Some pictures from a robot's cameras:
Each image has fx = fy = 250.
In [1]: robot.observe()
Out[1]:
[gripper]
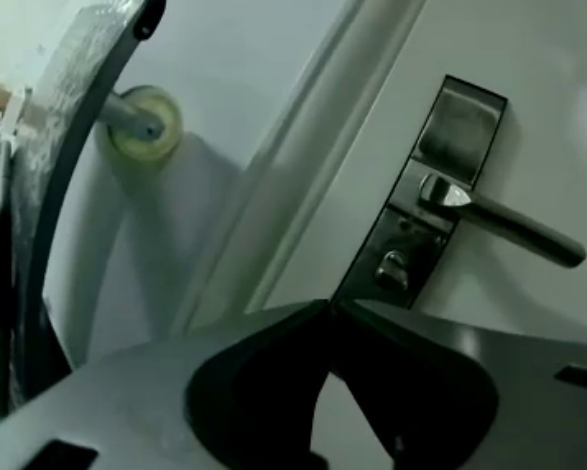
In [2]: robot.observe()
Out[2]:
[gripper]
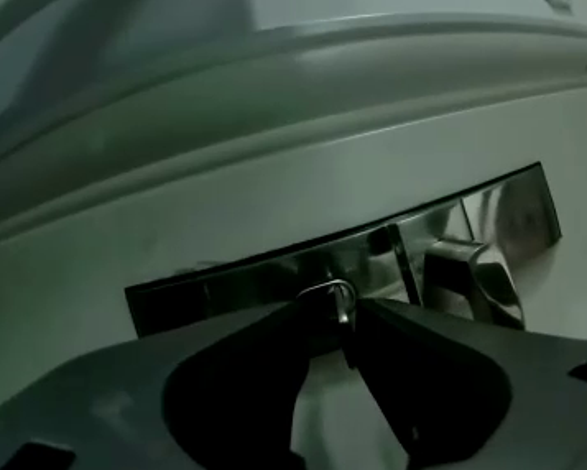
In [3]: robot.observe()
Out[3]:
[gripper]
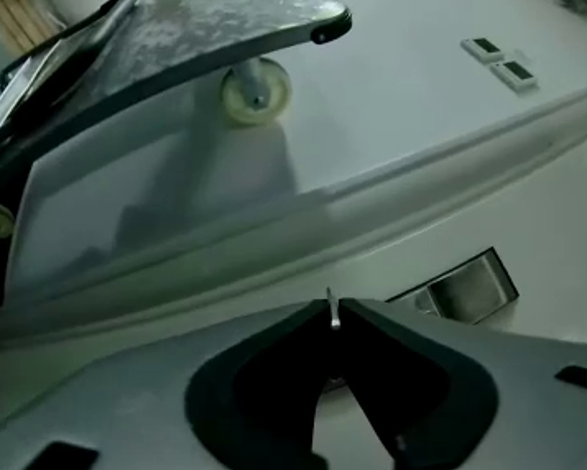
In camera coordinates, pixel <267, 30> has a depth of 9.7in.
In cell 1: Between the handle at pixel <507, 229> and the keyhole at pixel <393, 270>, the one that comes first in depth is the handle.
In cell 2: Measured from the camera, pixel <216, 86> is 6.5in away.
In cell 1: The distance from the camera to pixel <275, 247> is 11.4in.
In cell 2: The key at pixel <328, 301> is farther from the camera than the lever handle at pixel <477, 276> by 2.1in.
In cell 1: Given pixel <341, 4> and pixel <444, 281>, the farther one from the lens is pixel <341, 4>.
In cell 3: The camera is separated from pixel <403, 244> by 11.1in.
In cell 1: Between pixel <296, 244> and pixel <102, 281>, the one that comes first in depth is pixel <296, 244>.
